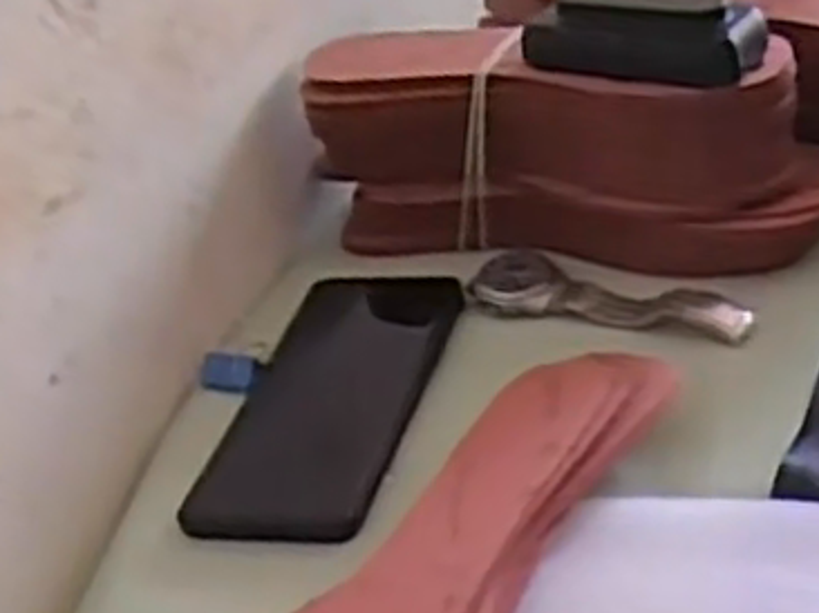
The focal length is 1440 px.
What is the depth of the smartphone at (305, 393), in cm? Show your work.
Edge pixels: (182, 529), (459, 282)
True size parallel to the image plane: about 16.2 cm
Apparent size = sqrt((459 - 182)^2 + (529 - 282)^2) = 371 px
Depth = focal length * true size / apparent size = 1440 * 16.2 / 371 = 62.9 cm
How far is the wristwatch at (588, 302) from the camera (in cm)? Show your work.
Edge pixels: (469, 280), (755, 314)
True size parallel to the image plane: about 13.0 cm
Apparent size = sqrt((755 - 469)^2 + (314 - 280)^2) = 288 px
Depth = focal length * true size / apparent size = 1440 * 13.0 / 288 = 65.0 cm
